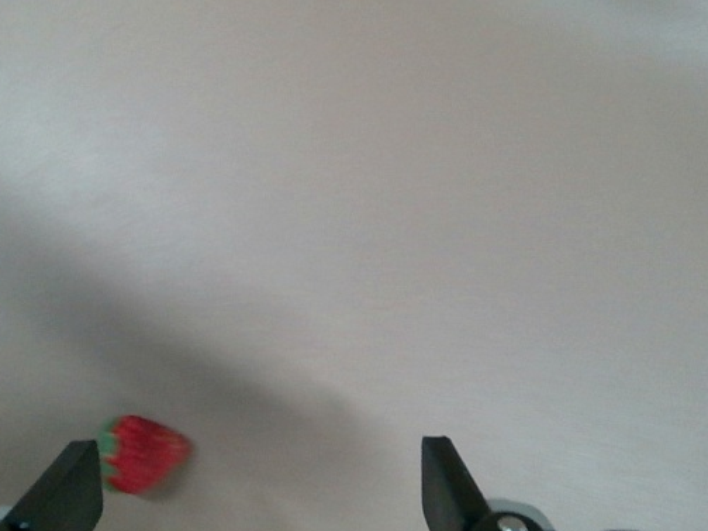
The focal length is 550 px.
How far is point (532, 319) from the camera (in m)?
0.24
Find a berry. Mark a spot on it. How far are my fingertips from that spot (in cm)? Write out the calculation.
Where the fingertips would meet: pixel (261, 447), depth ≈ 16.4 cm
Berry: pixel (142, 454), depth ≈ 23.4 cm
Ahead = object depth − fingertip depth = 23.4 − 16.4 = 7.0 cm
Right of the fingertips ≈ -5.6 cm
Down from the fingertips ≈ 2.9 cm
Straight-line distance = √(ahead² + right² + down²) = √(7.0² + (-5.6)² + 2.9²) = 9.4 cm
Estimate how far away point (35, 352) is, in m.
0.26
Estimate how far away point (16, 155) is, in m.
0.28
